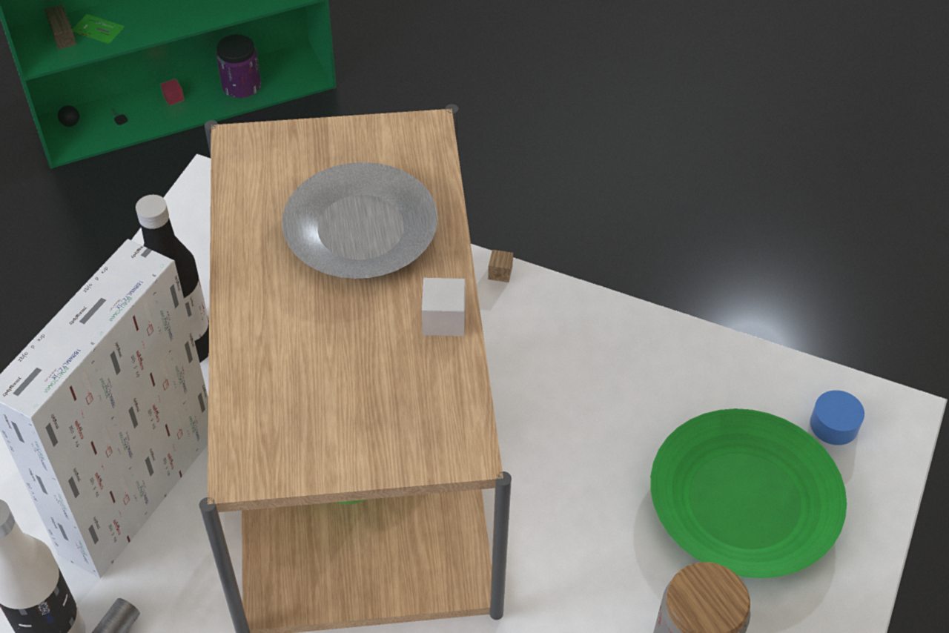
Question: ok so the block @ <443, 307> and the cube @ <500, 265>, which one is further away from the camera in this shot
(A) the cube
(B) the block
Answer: A

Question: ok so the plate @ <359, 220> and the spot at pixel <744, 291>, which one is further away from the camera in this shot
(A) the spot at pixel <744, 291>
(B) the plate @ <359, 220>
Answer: A

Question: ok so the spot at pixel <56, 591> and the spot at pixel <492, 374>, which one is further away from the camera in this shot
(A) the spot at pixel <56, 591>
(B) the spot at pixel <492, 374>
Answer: B

